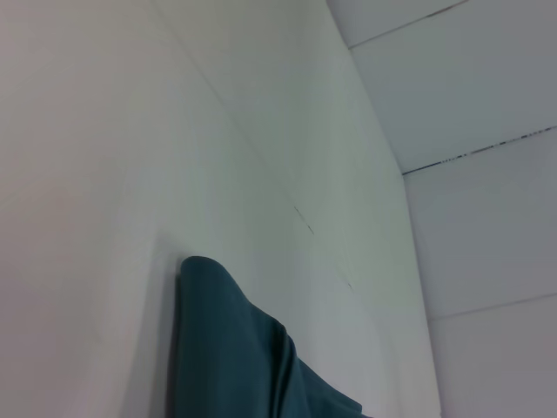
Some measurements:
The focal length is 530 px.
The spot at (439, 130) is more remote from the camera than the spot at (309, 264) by 65 cm.
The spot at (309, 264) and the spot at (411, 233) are 70 cm apart.
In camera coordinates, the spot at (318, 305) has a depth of 49 cm.
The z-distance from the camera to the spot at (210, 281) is 29 cm.
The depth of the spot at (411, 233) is 114 cm.
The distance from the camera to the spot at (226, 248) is 35 cm.
